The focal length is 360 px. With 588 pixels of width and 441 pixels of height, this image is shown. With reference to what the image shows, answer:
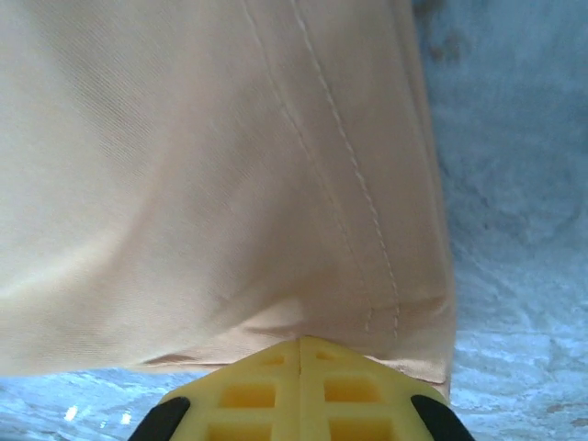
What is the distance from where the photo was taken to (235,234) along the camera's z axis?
0.077m

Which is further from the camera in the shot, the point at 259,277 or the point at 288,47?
the point at 259,277

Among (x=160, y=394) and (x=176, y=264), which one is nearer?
(x=176, y=264)

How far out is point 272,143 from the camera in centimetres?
6.4

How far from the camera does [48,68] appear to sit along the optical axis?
0.207 ft

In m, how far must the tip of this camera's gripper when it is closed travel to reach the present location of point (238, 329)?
0.018

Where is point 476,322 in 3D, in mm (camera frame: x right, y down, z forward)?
(42, 23, 82)

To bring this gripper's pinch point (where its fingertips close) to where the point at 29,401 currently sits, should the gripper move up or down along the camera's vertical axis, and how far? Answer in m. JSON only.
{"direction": "down", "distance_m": 0.062}

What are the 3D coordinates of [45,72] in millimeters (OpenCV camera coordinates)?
(-45, -27, 64)

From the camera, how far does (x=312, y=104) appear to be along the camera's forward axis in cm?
5.8

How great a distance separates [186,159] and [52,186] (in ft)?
0.122

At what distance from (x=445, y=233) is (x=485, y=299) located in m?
0.021

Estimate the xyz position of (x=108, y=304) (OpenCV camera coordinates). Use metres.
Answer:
(-0.053, 0.024, 0.101)

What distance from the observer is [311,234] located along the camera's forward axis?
7.4cm

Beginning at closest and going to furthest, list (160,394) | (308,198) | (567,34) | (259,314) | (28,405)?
(567,34) < (308,198) < (259,314) < (160,394) < (28,405)

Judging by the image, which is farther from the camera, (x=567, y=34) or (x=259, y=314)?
(x=259, y=314)

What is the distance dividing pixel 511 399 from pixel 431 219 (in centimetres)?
6.9

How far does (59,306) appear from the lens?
10.8cm

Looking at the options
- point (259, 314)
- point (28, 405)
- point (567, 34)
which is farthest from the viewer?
point (28, 405)

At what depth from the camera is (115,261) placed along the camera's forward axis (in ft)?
0.303

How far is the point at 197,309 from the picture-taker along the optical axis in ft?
0.308

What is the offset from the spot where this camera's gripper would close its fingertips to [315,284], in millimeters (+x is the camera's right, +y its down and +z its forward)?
(4, -21, -11)

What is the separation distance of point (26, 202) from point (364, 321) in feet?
0.285

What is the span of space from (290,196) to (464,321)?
0.166ft

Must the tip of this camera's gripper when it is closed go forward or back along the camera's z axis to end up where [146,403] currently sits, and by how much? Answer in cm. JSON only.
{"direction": "forward", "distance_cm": 6.5}

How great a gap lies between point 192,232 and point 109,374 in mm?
103

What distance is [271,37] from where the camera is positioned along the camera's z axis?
5.3 centimetres
